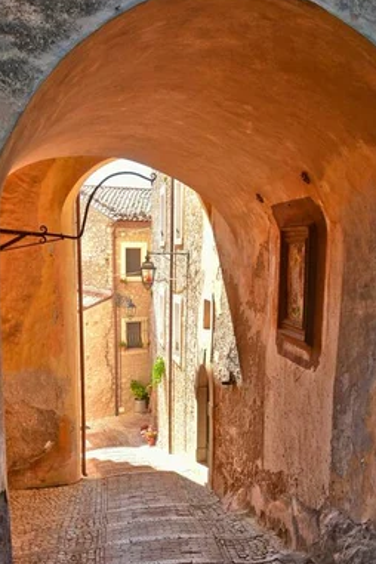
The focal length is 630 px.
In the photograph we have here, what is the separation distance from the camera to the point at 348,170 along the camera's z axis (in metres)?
5.11

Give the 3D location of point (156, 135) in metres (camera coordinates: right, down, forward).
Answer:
(-0.33, -1.53, 6.76)

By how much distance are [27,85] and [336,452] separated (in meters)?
3.96

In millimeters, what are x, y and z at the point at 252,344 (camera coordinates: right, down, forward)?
(851, 824, 8181)

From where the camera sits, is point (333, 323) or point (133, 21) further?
point (333, 323)

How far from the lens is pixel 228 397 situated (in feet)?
30.9

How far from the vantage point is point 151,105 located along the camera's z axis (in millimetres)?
5658

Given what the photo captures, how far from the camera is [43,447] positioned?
9466mm

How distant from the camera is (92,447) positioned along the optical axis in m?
19.6

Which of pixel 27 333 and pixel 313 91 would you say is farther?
pixel 27 333

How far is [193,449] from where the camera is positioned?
1337cm

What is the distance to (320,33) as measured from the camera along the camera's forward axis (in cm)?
404

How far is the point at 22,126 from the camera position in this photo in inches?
142

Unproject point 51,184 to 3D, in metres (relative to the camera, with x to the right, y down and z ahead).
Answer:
(-2.04, -1.44, 9.59)

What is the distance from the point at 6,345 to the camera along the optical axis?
9.14 m

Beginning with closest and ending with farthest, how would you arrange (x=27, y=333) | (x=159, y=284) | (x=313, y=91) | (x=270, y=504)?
(x=313, y=91) → (x=270, y=504) → (x=27, y=333) → (x=159, y=284)

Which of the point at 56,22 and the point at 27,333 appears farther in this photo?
the point at 27,333

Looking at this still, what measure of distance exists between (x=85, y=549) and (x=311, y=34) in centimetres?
539

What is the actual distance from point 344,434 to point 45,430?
18.1 ft

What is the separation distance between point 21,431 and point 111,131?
4957mm

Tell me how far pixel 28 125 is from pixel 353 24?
2.02m

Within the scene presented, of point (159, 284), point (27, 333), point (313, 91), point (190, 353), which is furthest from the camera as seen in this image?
point (159, 284)

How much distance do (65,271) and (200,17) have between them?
6.80 m
